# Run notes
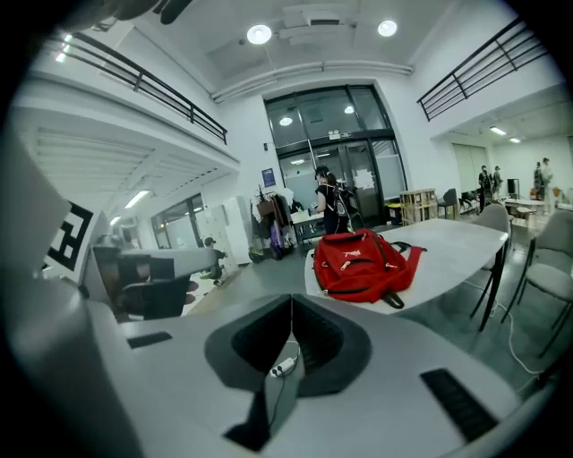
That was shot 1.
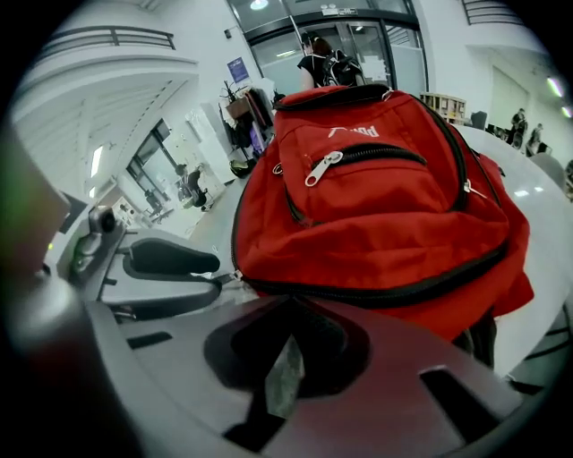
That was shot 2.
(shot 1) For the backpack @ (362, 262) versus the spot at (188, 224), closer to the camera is the backpack @ (362, 262).
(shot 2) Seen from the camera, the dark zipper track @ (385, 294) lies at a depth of 0.07m.
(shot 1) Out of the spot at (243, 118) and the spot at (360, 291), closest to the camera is the spot at (360, 291).
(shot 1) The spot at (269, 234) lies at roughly 2.90m from the camera.
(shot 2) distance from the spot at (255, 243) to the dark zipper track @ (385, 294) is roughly 0.12m
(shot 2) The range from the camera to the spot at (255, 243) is 0.14m.
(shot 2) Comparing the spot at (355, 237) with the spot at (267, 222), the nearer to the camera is the spot at (355, 237).
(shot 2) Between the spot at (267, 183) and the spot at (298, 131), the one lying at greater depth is the spot at (267, 183).
